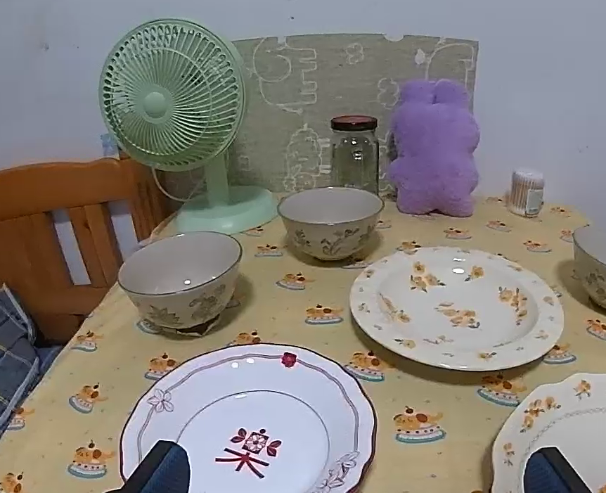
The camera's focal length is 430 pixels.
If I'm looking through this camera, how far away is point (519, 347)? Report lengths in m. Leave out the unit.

0.315

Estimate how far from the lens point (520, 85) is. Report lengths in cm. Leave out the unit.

64.3

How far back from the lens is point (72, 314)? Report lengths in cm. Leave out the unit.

95.0

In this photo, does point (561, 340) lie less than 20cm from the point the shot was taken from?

no

